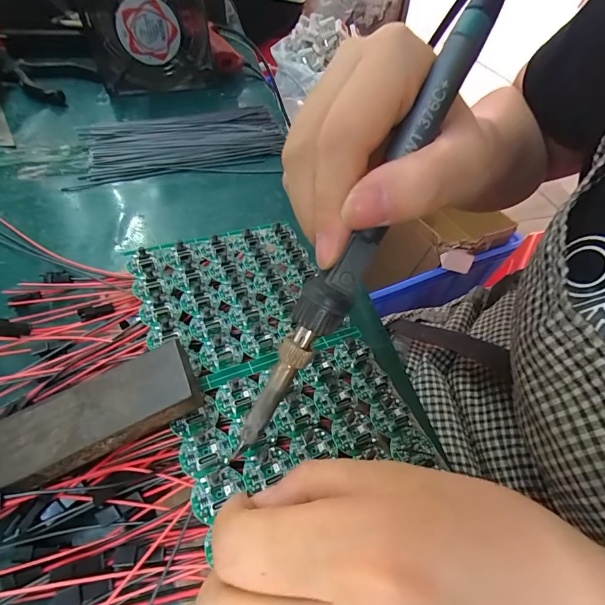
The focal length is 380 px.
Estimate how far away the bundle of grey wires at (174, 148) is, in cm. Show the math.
Edges: (86, 158), (286, 130)
Physical size: about 19.6 cm
Apparent size = sqrt((286 - 86)^2 + (158 - 130)^2) = 202 px
Depth = focal length * physical size / apparent size = 380 * 19.6 / 202 = 36.9 cm
